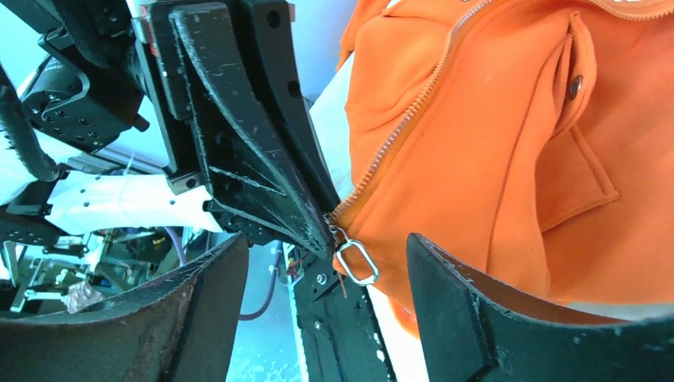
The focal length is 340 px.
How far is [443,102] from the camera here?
0.173m

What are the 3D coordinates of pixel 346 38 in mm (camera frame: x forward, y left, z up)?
(568, -15, 256)

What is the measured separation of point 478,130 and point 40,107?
28.0 cm

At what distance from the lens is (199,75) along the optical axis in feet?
0.472

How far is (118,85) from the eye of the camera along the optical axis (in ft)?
0.772

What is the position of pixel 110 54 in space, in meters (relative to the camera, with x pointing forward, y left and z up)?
(0.200, 0.134, 0.082)

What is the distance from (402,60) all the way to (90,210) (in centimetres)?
39.6

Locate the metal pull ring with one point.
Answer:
(355, 261)

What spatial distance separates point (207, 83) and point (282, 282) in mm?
402

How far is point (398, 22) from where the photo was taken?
390mm

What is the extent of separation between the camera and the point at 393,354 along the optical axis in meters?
0.322

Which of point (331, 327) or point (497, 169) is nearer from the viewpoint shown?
point (497, 169)

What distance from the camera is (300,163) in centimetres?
16.6

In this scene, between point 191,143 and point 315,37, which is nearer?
point 191,143

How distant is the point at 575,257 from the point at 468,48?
0.470ft

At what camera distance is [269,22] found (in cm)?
16.0

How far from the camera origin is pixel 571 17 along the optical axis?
19.3cm

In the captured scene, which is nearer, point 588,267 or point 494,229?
point 494,229
